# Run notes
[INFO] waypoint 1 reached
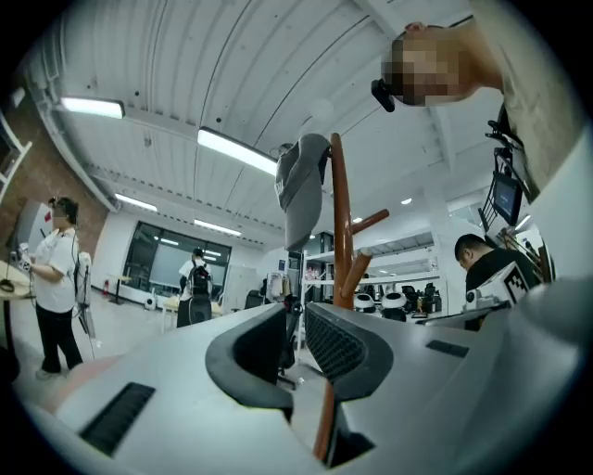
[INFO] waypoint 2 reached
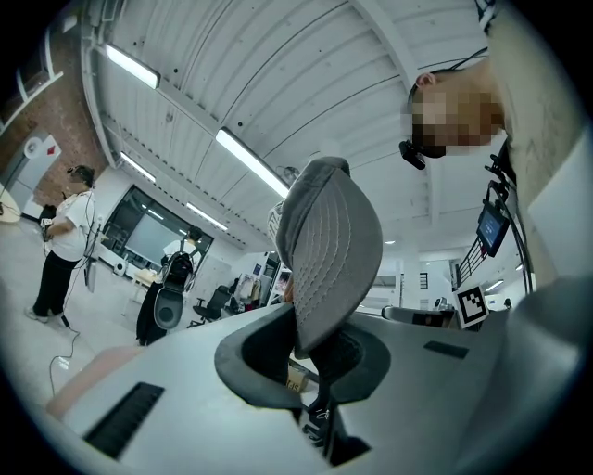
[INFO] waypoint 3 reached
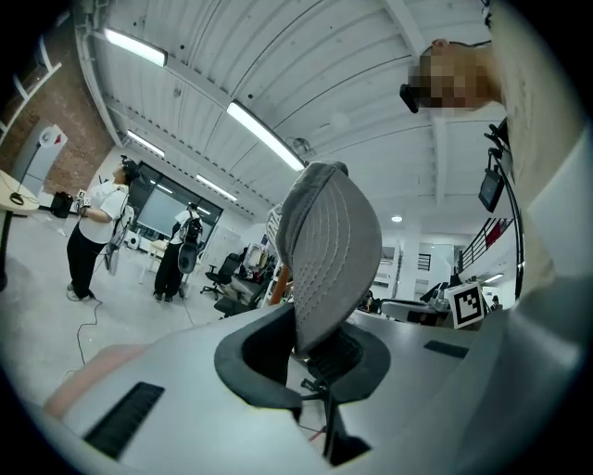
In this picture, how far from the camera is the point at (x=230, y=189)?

About 3.84 m.

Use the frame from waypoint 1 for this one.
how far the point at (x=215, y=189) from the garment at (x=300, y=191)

Roughly 2.82 m in a straight line.

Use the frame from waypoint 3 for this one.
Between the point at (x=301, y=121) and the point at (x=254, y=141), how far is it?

It's about 0.91 m.

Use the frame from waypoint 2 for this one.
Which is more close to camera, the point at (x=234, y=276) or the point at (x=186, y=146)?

That would be the point at (x=186, y=146).

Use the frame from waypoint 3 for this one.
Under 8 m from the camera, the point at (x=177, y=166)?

yes

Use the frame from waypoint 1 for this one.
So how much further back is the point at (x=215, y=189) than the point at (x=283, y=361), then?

Approximately 1.16 m.

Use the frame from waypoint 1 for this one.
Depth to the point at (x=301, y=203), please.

0.22 m.

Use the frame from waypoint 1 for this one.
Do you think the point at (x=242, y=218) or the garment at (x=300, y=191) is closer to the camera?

The garment at (x=300, y=191) is nearer the lens.

